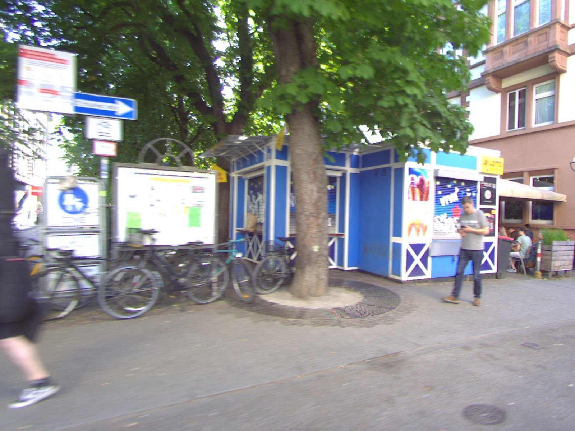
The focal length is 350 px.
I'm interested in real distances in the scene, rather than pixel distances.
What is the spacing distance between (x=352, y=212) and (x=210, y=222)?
4.21 meters

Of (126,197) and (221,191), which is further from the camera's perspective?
(221,191)

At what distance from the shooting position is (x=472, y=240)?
5860 millimetres

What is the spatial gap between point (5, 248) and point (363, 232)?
23.1ft

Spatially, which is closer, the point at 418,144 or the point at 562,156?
the point at 418,144

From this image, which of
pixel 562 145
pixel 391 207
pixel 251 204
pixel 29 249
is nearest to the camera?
pixel 29 249

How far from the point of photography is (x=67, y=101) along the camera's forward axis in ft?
16.6

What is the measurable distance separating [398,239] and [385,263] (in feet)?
2.06

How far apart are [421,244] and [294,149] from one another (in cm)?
366

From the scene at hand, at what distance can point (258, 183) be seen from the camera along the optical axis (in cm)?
933

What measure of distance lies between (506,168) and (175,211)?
14661mm

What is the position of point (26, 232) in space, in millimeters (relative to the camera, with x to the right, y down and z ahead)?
(-1881, 119, 2701)

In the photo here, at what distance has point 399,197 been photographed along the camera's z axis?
741 centimetres

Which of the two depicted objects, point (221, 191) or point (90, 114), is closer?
point (90, 114)

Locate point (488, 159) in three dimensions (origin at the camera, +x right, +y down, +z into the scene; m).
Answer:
(4.93, -1.32, 8.37)

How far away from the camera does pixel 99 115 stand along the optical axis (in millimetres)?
5244

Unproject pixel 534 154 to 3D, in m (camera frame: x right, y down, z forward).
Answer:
(10.03, -2.38, 13.71)

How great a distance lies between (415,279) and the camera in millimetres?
7389

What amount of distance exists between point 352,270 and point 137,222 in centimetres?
509

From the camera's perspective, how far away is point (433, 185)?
7.70m

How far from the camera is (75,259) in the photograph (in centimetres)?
503

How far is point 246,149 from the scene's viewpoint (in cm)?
916

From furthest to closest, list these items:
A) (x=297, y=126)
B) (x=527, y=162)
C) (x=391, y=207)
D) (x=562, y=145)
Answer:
1. (x=527, y=162)
2. (x=562, y=145)
3. (x=391, y=207)
4. (x=297, y=126)
